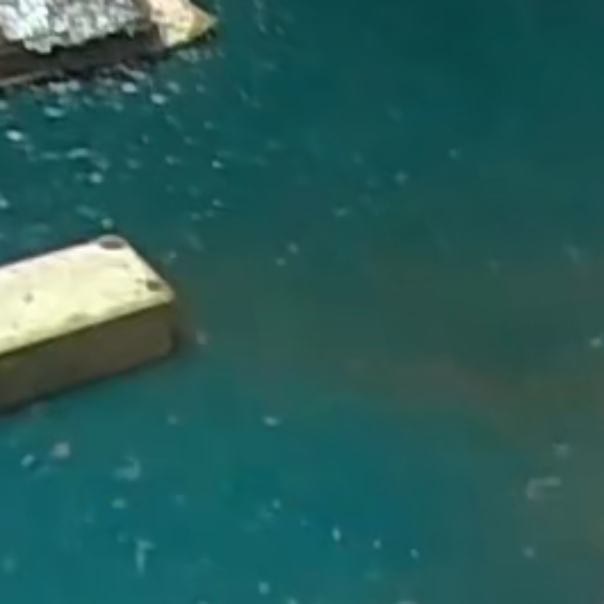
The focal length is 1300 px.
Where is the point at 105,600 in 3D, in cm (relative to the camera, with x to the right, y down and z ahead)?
(-3.7, 5.7, 24.3)

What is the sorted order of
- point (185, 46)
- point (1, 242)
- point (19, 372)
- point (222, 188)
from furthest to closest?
point (185, 46)
point (222, 188)
point (1, 242)
point (19, 372)

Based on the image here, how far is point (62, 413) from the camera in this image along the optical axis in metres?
0.280

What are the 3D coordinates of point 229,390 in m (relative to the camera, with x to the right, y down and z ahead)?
(-0.017, 0.020, 0.296)

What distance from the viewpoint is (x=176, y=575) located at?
250mm

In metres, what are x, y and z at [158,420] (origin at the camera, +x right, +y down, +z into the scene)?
(-0.032, 0.026, 0.283)

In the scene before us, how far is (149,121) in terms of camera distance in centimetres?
38.8

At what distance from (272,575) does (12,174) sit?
0.155 meters

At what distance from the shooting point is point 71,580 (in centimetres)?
24.5

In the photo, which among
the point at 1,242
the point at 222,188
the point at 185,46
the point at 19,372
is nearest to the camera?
the point at 19,372

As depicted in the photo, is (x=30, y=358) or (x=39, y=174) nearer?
(x=30, y=358)

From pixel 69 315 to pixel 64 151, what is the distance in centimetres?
10.2

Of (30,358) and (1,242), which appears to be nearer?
(30,358)

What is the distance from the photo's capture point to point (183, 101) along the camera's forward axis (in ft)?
1.312

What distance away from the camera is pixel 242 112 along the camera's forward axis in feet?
1.314

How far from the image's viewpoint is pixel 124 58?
40.4cm

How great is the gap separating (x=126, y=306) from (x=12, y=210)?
73 mm

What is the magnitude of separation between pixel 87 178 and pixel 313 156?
0.067 m

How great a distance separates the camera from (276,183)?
1.215ft

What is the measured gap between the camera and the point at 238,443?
11.09 inches

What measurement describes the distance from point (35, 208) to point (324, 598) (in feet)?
0.482

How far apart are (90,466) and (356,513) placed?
5.7 cm

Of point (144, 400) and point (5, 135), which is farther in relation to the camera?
point (5, 135)
